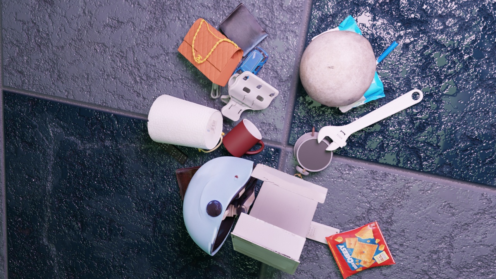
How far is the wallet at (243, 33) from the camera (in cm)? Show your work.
Edge pixels: (229, 14), (256, 45)
Real size ≈ 10.9 cm
Apparent size = √((256 − 229)² + (45 − 14)²) = 41 px
Focal length ≈ 360 px
Distance = focal length × real size ÷ apparent size = 360 × 10.9 ÷ 41 = 95.7 cm
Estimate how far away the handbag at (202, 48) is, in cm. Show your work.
Edge pixels: (186, 34), (233, 71)
Real size ≈ 15.8 cm
Apparent size = √((233 − 186)² + (71 − 34)²) = 60 px
Distance = focal length × real size ÷ apparent size = 360 × 15.8 ÷ 60 = 94.8 cm
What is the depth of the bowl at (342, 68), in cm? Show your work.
Edge pixels: (299, 68), (376, 68)
Real size ≈ 17.4 cm
Apparent size = 376 − 299 = 77 px
Distance = focal length × real size ÷ apparent size = 360 × 17.4 ÷ 77 = 81.4 cm
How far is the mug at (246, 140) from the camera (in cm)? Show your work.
Edge pixels: (230, 153), (258, 129)
Real size ≈ 10.3 cm
Apparent size = √((258 − 230)² + (153 − 129)²) = 37 px
Distance = focal length × real size ÷ apparent size = 360 × 10.3 ÷ 37 = 100.2 cm
